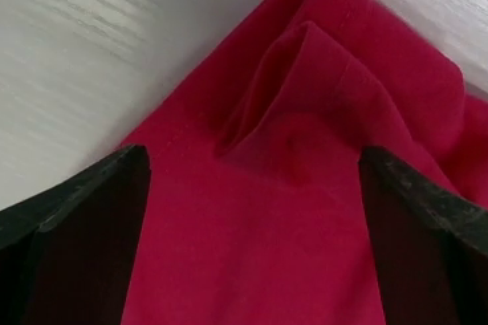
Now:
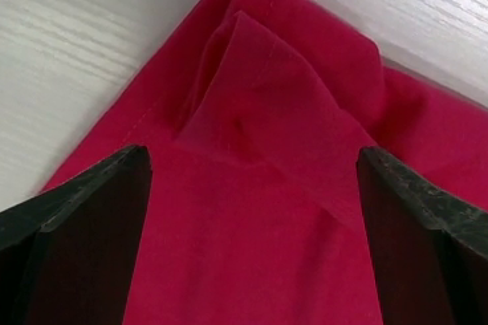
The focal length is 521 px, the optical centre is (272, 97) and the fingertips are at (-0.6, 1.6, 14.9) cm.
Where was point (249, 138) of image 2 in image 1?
[300, 159]
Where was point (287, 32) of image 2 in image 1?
[361, 47]
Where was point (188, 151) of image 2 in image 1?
[232, 170]
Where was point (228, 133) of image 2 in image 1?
[279, 153]
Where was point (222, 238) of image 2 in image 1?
[259, 260]
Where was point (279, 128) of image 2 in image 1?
[338, 152]
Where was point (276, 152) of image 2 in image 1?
[328, 176]
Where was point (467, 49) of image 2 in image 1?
out of view
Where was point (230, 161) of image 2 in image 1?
[277, 183]
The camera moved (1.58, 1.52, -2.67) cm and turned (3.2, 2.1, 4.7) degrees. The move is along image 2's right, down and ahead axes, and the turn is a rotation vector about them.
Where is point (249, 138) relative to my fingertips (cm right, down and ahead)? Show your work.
Match in image 1: (300, 159)
Lens distortion: small
Corrected for the turn = (300, 159) rotated by (-3.2, -2.1, -4.7) degrees = (287, 187)
Shift in y = 187 − 138 = 49 px
Pixels from centre = 187 − 97 = 90 px
Depth = (focal length × move down − pixels from centre × move ahead) ÷ shift = (521 × 1.52 − 90 × (-2.67)) ÷ 49 = (791.92 − (-240.3)) ÷ 49 = 1032.22 ÷ 49 = 21.1 cm
Right of the camera = (x − centre x) × depth ÷ focal length = (249 − 272) × 21.1 ÷ 521 = -0.9 cm
Down from the camera = (y − centre y) × depth ÷ focal length = (138 − 97) × 21.1 ÷ 521 = 1.7 cm
From the fingertips = (right, down, depth) − fingertips = (-0.9, 1.7, 21.1) − (-0.6, 1.6, 14.9) = (-0.3, 0.1, 6.2) cm
Would the fingertips close on that exact spot? no
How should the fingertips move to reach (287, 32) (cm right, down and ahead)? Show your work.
Match in image 1: (361, 47)
Lens distortion: small
Corrected for the turn = (361, 47) rotated by (-3.2, -2.1, -4.7) degrees = (338, 70)
Shift in x = 338 − 287 = 51 px
Pixels from centre = 338 − 272 = 66 px
Depth = (focal length × move right − pixels from centre × move ahead) ÷ shift = (521 × 1.58 − 66 × (-2.67)) ÷ 51 = (823.18 − (-176.22)) ÷ 51 = 999.4 ÷ 51 = 19.6 cm
Right of the camera = (x − centre x) × depth ÷ focal length = (287 − 272) × 19.6 ÷ 521 = 0.6 cm
Down from the camera = (y − centre y) × depth ÷ focal length = (32 − 97) × 19.6 ÷ 521 = -2.4 cm
From the fingertips = (right, down, depth) − fingertips = (0.6, -2.4, 19.6) − (-0.6, 1.6, 14.9) = (1.2, -4.0, 4.7) cm
Would the fingertips close on that exact spot? no
